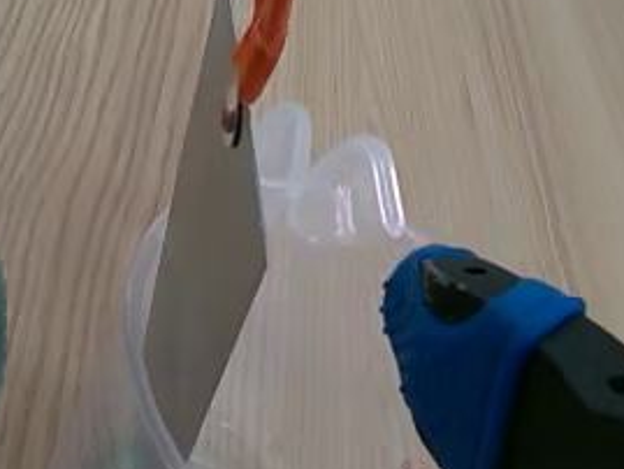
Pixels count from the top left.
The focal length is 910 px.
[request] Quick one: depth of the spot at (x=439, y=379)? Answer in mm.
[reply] Estimated at 123 mm.
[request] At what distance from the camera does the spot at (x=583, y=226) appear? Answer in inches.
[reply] Maybe 16.9 in.
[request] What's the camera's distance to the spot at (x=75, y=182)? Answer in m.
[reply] It's 0.281 m away.
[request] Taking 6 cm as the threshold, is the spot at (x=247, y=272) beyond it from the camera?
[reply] Yes
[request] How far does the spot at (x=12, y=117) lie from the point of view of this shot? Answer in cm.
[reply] I'd say 28.3 cm.
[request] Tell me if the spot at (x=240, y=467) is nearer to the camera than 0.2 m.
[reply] No
